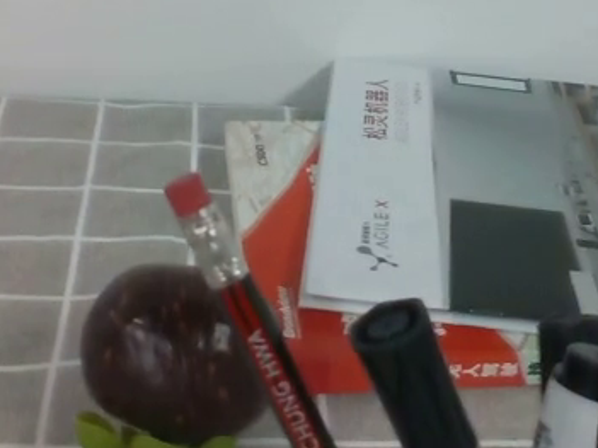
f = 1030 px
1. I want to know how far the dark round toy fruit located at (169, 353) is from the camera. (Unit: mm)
317 mm
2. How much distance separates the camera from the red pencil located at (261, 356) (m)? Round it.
0.18 m
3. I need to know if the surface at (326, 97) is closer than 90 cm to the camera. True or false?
True
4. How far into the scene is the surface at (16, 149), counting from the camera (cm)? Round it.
51 cm
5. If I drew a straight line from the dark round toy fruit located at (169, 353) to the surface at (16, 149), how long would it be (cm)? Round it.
23 cm
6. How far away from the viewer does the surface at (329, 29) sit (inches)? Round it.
21 in
